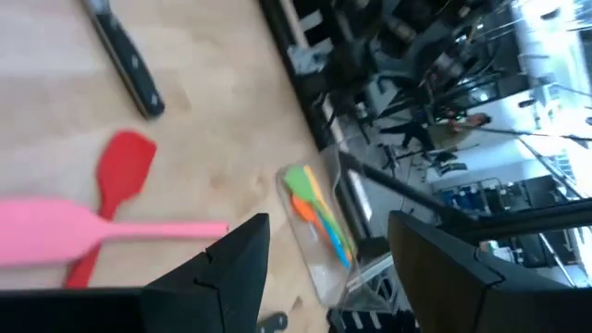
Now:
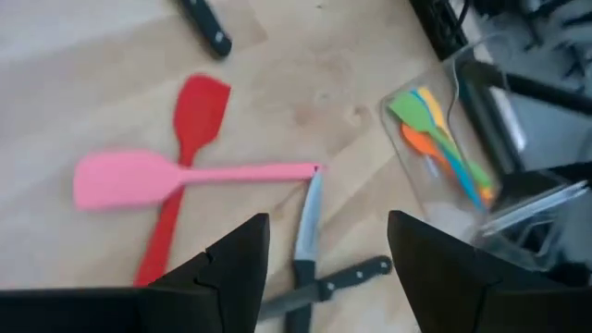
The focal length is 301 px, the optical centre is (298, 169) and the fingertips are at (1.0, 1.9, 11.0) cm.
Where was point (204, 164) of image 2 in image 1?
[125, 219]
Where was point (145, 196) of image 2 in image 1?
[61, 251]
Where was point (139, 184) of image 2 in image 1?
[56, 237]
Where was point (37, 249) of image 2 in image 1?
out of view
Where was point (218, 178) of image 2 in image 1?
[140, 233]
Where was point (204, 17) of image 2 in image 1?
[142, 79]
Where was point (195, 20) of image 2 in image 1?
[131, 80]
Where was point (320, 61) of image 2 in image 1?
[231, 135]
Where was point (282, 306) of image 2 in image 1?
out of view
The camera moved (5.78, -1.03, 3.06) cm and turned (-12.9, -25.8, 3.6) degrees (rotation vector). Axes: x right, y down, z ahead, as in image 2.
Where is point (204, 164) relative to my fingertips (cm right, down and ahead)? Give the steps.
Same point in image 1: (125, 219)
Lens distortion: small
Without the rotation = (125, 219) rotated by (12.9, 25.8, -3.6) degrees = (279, 153)
Shift in x = 279 - 204 = 75 px
Pixels from centre = 279 - 298 = -19 px
Depth = (focal length · move right - pixels from centre · move ahead) / shift = (301 · 5.78 - (-19) · 3.06) / 75 = (1739.78 - (-58.14)) / 75 = 1797.92 / 75 = 24.0 cm
Right of the camera = (x - centre x) · depth / focal length = (204 - 298) · 24.0 / 301 = -7.5 cm
Down from the camera = (y - centre y) · depth / focal length = (164 - 169) · 24.0 / 301 = -0.4 cm
From the fingertips = (right, down, depth) - fingertips = (-7.5, -0.4, 24.0) - (1.0, 1.9, 11.0) = (-8.5, -2.3, 13.0) cm
Would closing now pinch that exact spot? no
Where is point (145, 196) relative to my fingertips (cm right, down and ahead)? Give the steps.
Same point in image 1: (61, 251)
Lens distortion: small
Without the rotation = (61, 251) rotated by (12.9, 25.8, -3.6) degrees = (238, 179)
Shift in x = 238 - 145 = 93 px
Pixels from centre = 238 - 298 = -60 px
Depth = (focal length · move right - pixels from centre · move ahead) / shift = (301 · 5.78 - (-60) · 3.06) / 93 = (1739.78 - (-183.6)) / 93 = 1923.38 / 93 = 20.7 cm
Right of the camera = (x - centre x) · depth / focal length = (145 - 298) · 20.7 / 301 = -10.5 cm
Down from the camera = (y - centre y) · depth / focal length = (196 - 169) · 20.7 / 301 = 1.9 cm
From the fingertips = (right, down, depth) - fingertips = (-10.5, 1.9, 20.7) - (1.0, 1.9, 11.0) = (-11.5, 0.0, 9.7) cm
Would closing now pinch that exact spot? no
